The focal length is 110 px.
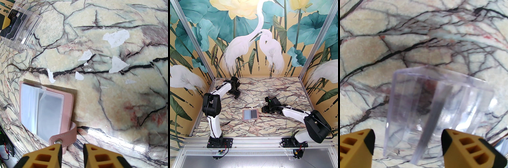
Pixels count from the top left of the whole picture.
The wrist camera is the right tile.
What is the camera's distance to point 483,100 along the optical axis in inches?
5.78

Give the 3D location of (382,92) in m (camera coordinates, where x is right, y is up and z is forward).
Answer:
(-0.057, -0.013, 0.145)

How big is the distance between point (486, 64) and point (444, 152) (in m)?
0.123

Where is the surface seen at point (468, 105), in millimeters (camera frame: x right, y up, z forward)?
(66, -31, 149)

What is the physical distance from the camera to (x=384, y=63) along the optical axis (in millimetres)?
134

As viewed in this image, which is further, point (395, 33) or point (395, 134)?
point (395, 134)

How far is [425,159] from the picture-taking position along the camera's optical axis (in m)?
0.183

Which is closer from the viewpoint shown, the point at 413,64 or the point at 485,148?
the point at 485,148

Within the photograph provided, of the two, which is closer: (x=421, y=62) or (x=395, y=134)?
(x=421, y=62)

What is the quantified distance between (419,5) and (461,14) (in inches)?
2.25

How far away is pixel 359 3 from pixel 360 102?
0.161 metres

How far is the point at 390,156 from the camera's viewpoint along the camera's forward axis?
18.4 centimetres

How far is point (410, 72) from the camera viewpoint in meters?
0.137

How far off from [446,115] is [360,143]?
12.1 cm

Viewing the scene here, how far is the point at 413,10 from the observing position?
4.58 inches

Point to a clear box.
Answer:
(414, 92)

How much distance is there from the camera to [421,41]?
12.7cm

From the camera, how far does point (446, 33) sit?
0.124m
